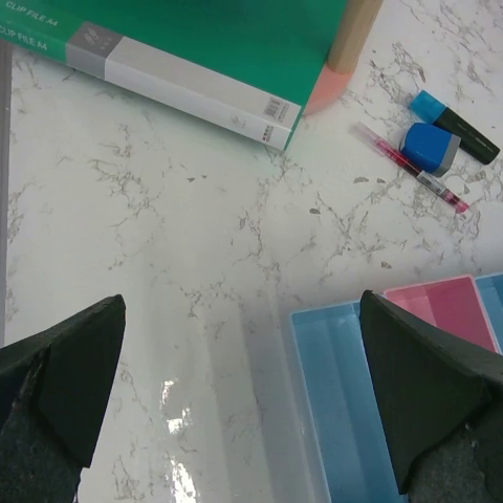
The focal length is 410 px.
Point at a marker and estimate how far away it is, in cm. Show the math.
Location: (361, 130)
Endpoints: (355, 125), (465, 210)
Span in the image = sqrt((465 - 355)^2 + (210 - 125)^2) = 139 px
Physical span: about 14.3 cm
Depth = focal length * physical span / span in the image = 410 * 14.3 / 139 = 42.2 cm
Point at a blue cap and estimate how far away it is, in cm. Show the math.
Location: (425, 105)
Endpoints: (416, 97), (438, 117)
Span in the image = sqrt((438 - 416)^2 + (117 - 97)^2) = 30 px
Physical span: about 3.1 cm
Depth = focal length * physical span / span in the image = 410 * 3.1 / 30 = 42.4 cm
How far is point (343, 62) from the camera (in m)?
0.409
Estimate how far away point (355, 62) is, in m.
0.417
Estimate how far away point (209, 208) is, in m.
0.397
